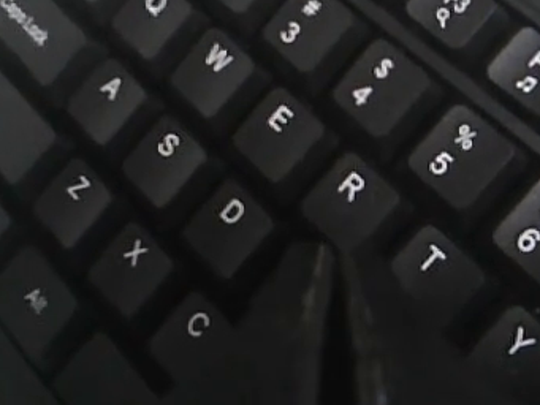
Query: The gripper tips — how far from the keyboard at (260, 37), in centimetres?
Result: 6.1 centimetres
